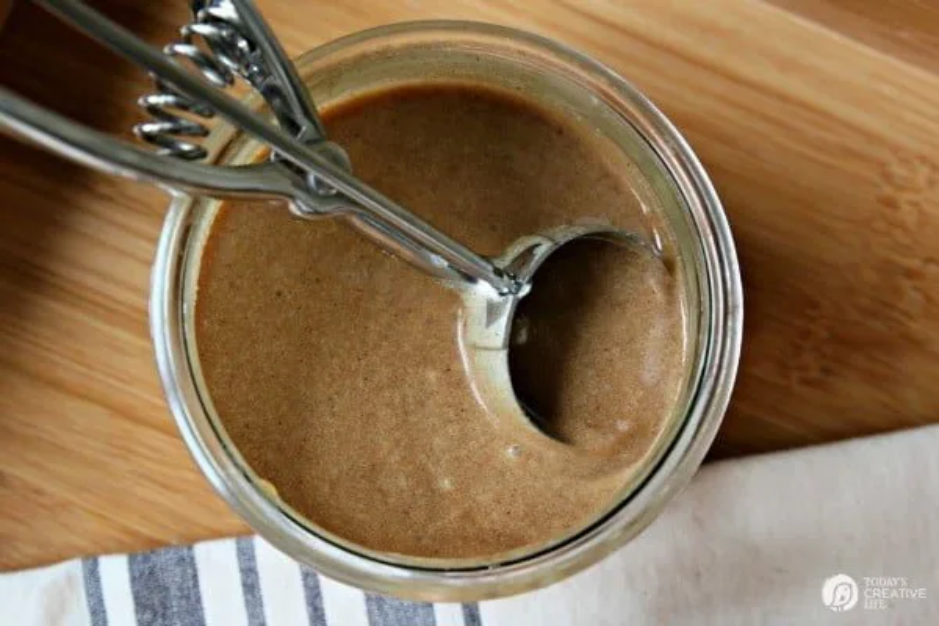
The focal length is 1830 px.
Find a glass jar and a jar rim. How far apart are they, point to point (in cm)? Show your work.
Glass jar: at (653, 187), depth ≈ 30.5 cm
Jar rim: at (536, 561), depth ≈ 28.9 cm
Gap across the image ≈ 6.4 cm
Depth gap = 30.5 - 28.9 = 1.6 cm
Total distance = sqrt(gap across the image^2 + depth gap^2) = sqrt(6.4^2 + 1.6^2) = 6.6 cm
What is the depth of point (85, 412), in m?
0.325
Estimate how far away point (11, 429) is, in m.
0.325
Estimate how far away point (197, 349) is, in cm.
29.8
